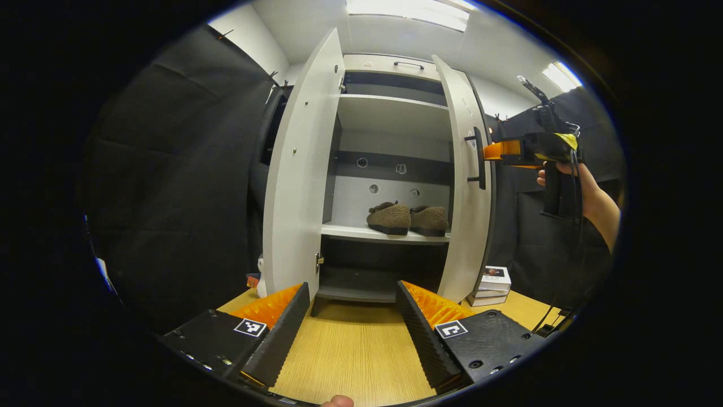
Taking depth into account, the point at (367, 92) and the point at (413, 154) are 35.6 cm apart.
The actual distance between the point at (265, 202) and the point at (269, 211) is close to 1.3 cm.
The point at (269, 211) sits 19.8 cm from the camera.
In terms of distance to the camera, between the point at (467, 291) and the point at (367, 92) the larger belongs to the point at (367, 92).
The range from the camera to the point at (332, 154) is 57.9 cm.
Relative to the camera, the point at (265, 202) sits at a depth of 19.7 cm.
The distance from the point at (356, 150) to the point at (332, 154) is 16.7 cm.
